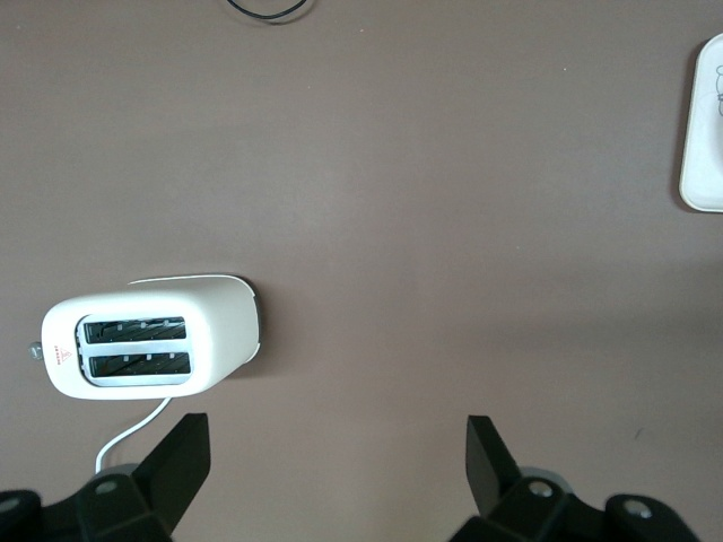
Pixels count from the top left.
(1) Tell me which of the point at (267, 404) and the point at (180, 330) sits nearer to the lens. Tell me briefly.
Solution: The point at (180, 330), I think.
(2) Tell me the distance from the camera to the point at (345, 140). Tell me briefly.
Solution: 24 in from the camera.
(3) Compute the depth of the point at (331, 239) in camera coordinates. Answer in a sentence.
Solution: It's 25 in away.
